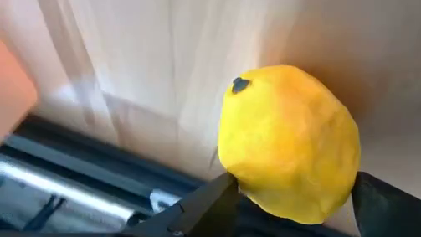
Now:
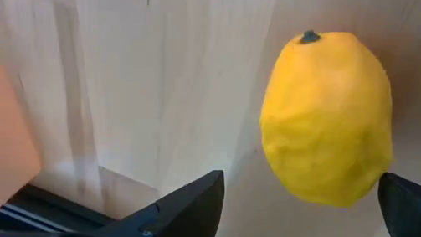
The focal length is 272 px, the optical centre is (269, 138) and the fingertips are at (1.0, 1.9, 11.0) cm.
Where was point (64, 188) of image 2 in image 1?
[70, 119]
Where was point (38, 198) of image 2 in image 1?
[42, 128]
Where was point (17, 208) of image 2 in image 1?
[22, 140]
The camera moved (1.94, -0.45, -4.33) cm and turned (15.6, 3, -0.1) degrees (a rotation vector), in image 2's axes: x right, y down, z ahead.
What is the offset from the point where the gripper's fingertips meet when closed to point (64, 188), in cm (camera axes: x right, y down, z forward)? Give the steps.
Match in image 1: (70, 119)
Lens distortion: small
Corrected for the turn = (70, 119) rotated by (-15.6, -3, 0.1) degrees = (43, 194)
Shift in x = 43 - 64 = -21 px
Pixels from centre = 43 - 269 = -226 px
Depth = (focal length * move right - pixels from centre * move ahead) / shift = (272 * 1.94 - (-226) * (-4.33)) / (-21) = (527.68 - 978.58) / (-21) = -450.9 / (-21) = 21.5 cm
Right of the camera ~ -16.4 cm
Down from the camera ~ 4.0 cm
Offset = (right, down, depth) - fingertips = (-16.4, 4.0, 21.5) - (1.0, 1.9, 11.0) = (-17.4, 2.1, 10.5) cm
Between the fingers? no
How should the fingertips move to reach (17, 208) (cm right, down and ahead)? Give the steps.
Match in image 1: (22, 140)
Lens distortion: small
Corrected for the turn = (22, 140) rotated by (-15.6, -3, 0.1) degrees = (-17, 218)
Shift in x = -17 - 17 = -34 px
Pixels from centre = -17 - 269 = -286 px
Depth = (focal length * move right - pixels from centre * move ahead) / shift = (272 * 1.94 - (-286) * (-4.33)) / (-34) = (527.68 - 1238.38) / (-34) = -710.7 / (-34) = 20.9 cm
Right of the camera ~ -19.6 cm
Down from the camera ~ 5.5 cm
Offset = (right, down, depth) - fingertips = (-19.6, 5.5, 20.9) - (1.0, 1.9, 11.0) = (-20.6, 3.6, 9.9) cm
Between the fingers? no
